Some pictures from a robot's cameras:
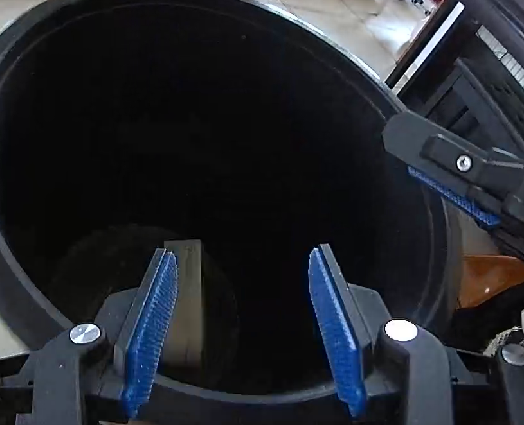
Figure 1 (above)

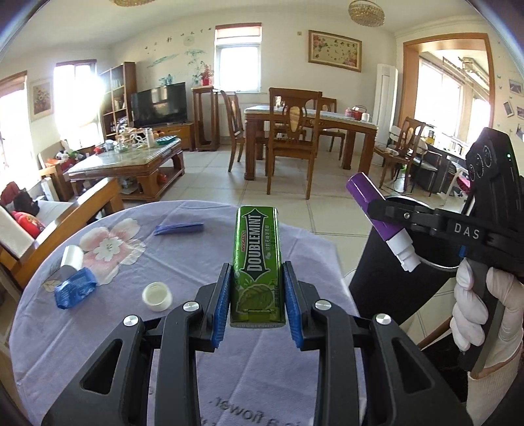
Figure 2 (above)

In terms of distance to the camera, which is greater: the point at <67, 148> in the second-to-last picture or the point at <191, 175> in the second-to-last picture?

The point at <191, 175> in the second-to-last picture.

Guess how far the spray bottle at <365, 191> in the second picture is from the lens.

16.3 cm.

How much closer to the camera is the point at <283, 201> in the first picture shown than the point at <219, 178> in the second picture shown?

194.1 cm.

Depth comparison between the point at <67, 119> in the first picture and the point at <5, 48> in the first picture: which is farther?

The point at <67, 119> in the first picture.

